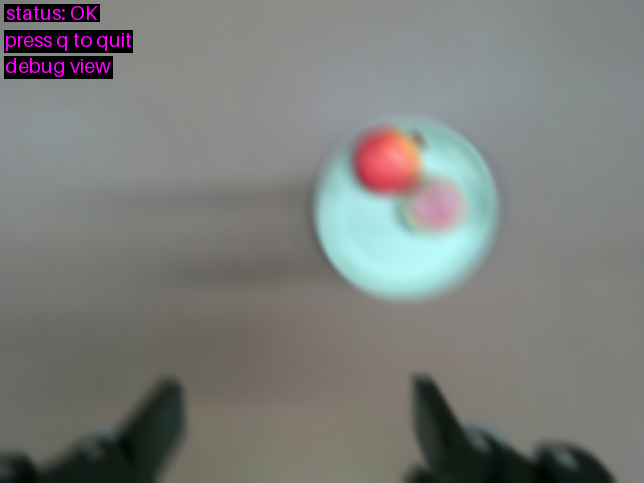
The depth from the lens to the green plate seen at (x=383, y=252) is 52 centimeters.
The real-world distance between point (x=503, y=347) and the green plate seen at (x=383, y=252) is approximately 22 centimeters.
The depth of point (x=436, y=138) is 48 centimeters.
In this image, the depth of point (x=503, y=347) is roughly 55 centimeters.
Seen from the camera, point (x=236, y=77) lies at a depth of 48 centimeters.
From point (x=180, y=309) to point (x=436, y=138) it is 42 centimeters.
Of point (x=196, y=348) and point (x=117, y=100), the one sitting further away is point (x=196, y=348).
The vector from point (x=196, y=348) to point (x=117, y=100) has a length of 35 centimeters.
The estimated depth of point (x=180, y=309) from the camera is 56 centimeters.
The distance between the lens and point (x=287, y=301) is 55 centimeters.
